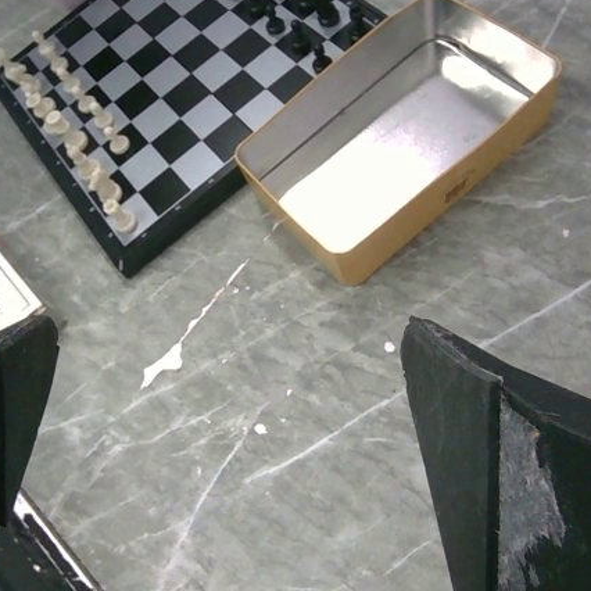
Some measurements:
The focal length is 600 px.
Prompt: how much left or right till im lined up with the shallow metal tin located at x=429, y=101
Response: right: 13.4 cm

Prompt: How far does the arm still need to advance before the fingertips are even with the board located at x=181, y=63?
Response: 36.8 cm

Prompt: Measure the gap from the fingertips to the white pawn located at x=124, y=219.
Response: 31.1 cm

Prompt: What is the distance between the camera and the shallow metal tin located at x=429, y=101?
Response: 43.6 cm

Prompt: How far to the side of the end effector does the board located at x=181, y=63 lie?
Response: left: 5.5 cm

